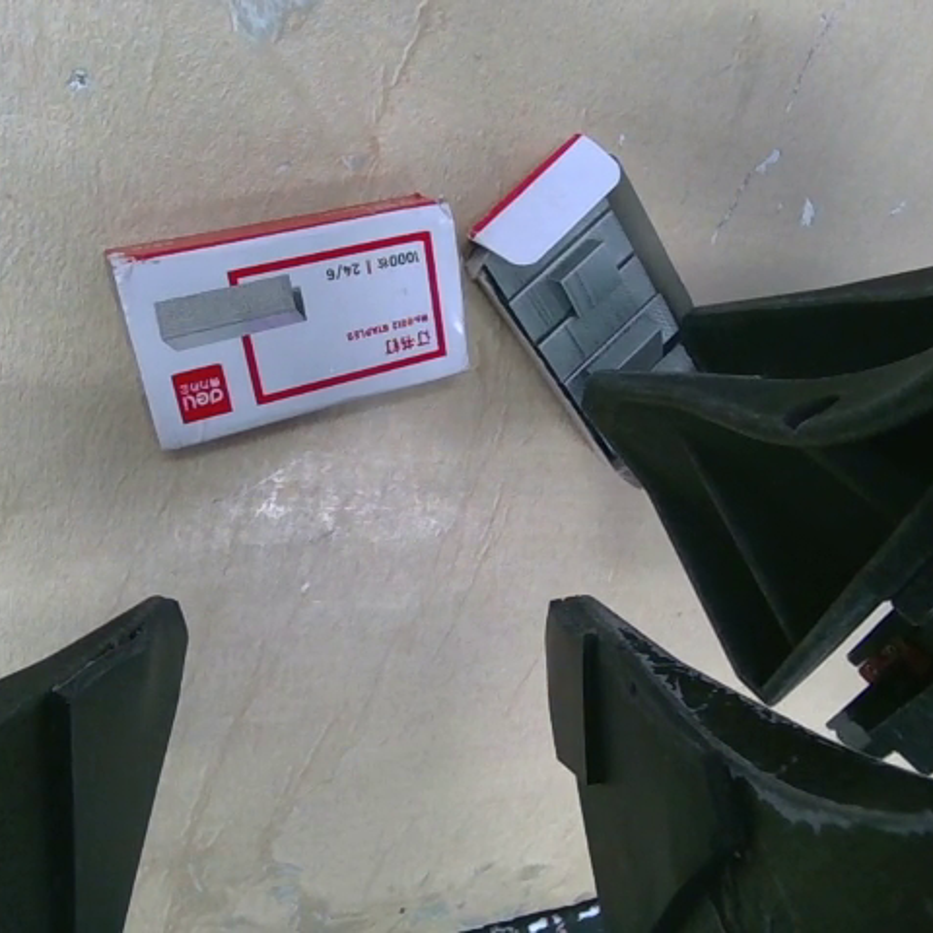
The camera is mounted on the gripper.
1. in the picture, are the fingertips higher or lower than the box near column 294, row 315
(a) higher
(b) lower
b
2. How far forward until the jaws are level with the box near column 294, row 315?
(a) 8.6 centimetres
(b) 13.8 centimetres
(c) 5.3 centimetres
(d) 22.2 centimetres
c
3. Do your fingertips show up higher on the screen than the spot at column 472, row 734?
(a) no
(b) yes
b
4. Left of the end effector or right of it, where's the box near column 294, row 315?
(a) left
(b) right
a
